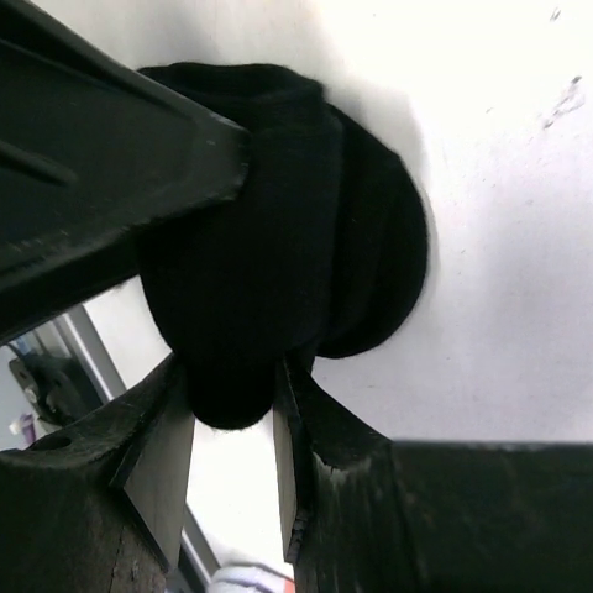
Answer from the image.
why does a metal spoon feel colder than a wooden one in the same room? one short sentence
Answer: Metal conducts heat away from your hand faster than wood does.
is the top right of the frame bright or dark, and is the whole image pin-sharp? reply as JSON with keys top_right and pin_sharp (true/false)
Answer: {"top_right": "bright", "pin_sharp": false}
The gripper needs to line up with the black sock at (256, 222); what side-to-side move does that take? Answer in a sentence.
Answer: With respect to the gripper tips, the lateral displacement of the black sock at (256, 222) is 0.2 in to the right.
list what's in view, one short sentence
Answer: Dark gripper jaws, a dark tapered part at upper left, folded black fabric, a scuffed white surface, and a bit of pale fabric at the bottom.
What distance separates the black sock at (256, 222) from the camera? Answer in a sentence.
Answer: By my estimate, the black sock at (256, 222) is 4.3 in from the camera.
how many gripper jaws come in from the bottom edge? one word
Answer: Two
